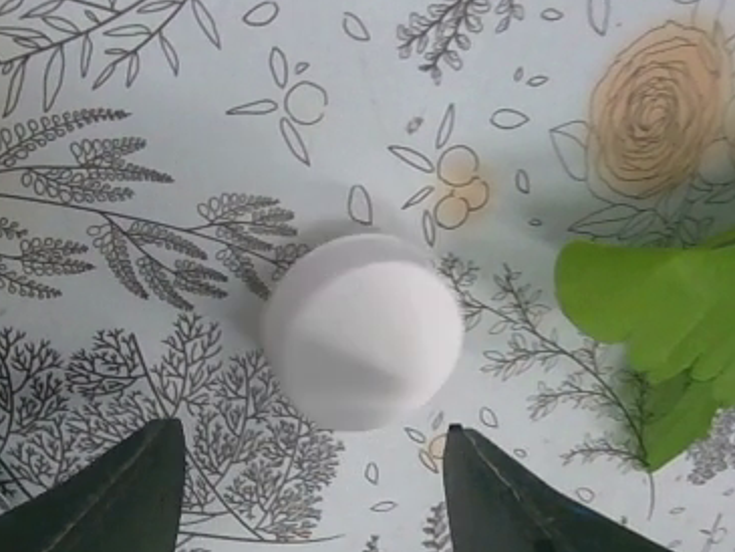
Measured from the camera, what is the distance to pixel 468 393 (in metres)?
0.194

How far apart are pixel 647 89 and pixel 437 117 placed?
52 mm

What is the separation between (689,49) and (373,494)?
12.5cm

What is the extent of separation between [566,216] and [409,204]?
0.041m

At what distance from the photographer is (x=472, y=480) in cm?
12.3

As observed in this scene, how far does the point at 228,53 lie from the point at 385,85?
0.103 feet

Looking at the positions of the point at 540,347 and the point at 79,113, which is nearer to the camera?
the point at 79,113

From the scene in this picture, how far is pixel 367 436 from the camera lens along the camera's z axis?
0.186 meters

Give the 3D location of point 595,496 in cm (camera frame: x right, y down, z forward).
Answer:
(6.7, 6.5, 23.1)

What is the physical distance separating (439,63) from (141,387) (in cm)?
8.7

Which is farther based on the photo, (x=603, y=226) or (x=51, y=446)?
(x=603, y=226)

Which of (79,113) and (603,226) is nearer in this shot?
(79,113)

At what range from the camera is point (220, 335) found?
0.160 metres

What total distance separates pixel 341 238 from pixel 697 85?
9.1 centimetres

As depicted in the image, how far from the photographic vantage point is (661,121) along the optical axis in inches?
7.30

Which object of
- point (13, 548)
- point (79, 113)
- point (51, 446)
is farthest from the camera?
point (51, 446)

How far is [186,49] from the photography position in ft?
0.447

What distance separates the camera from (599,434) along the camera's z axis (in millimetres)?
220

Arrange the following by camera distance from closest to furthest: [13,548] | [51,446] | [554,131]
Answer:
1. [13,548]
2. [51,446]
3. [554,131]

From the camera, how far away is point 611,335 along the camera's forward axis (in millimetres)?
148

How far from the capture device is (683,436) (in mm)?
225

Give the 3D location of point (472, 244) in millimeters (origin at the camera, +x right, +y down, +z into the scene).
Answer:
(23, -7, 177)

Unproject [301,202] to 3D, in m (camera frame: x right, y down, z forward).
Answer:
(-0.013, -0.014, 0.156)
